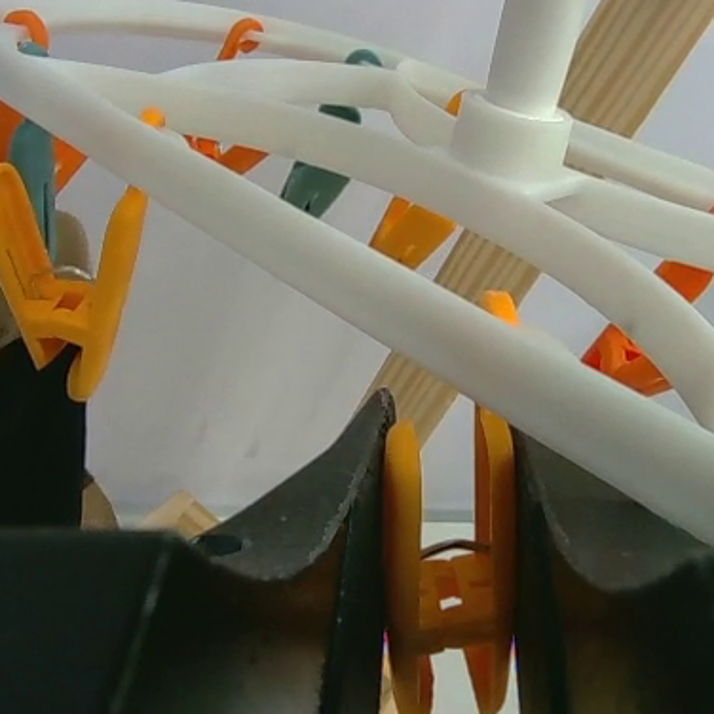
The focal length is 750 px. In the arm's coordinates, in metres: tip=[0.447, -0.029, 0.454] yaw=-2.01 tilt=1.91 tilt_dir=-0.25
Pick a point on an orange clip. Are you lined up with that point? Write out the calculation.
Orange clip: pixel (447, 602)
Where the gripper would land, going straight down: (446, 403)
Offset right in the picture: about 0.001 m
Offset up in the picture: about -0.047 m
Picture right, in the arm's axes = (cos(yaw), sin(yaw)) = (cos(-2.01), sin(-2.01)) = (-0.425, -0.905)
Picture up, in the arm's axes = (-sin(yaw), cos(yaw)) = (0.905, -0.425)
Move = offset right * picture right + offset up * picture up = 0.001 * (-0.425, -0.905) + (-0.047) * (0.905, -0.425) = (-0.043, 0.019) m
Target = tip + move = (0.447, -0.029) + (-0.043, 0.019) = (0.404, -0.010) m
Length of the move = sqrt((-0.043)^2 + 0.019^2) = 0.047 m
Lined up (within 0.02 m)? 0.047 >= 0.02, so no
